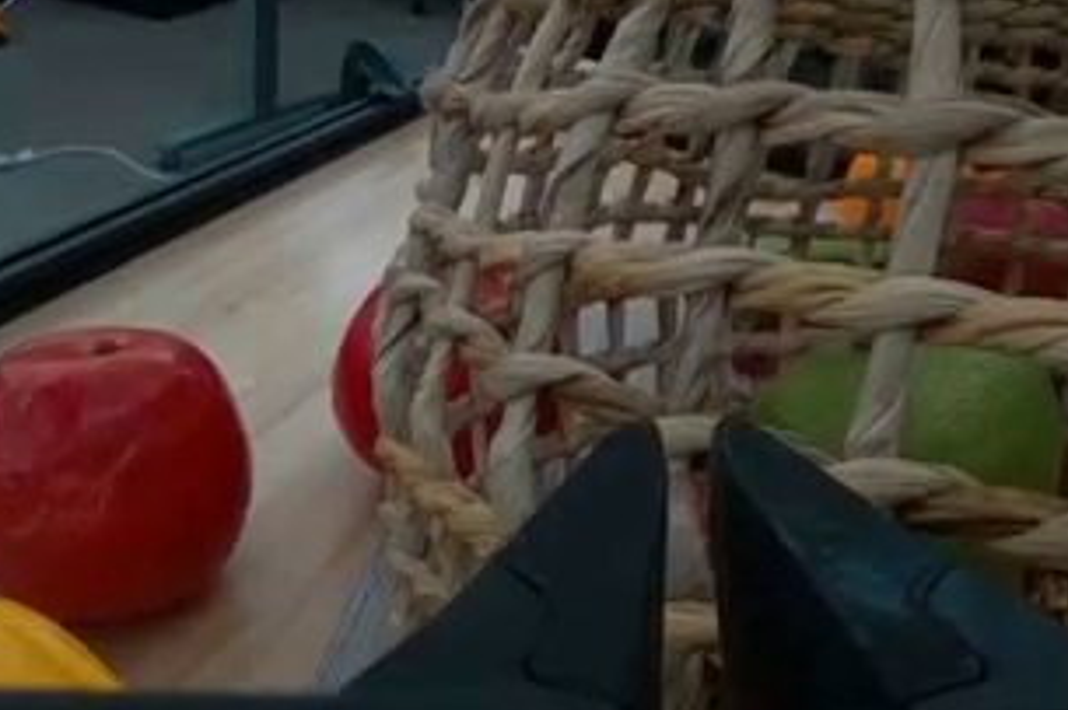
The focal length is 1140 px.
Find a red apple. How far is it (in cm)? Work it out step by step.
Position in the image: (96, 463)
Endpoints: (99, 330), (99, 620)
Size in the image = 620 - 330 = 290 px
Real size ≈ 7.7 cm
Distance from the camera = focal length * real size / size in the image = 1140 * 7.7 / 290 = 30.3 cm
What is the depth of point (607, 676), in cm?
6.0
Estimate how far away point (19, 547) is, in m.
0.279
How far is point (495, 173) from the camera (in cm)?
17.5
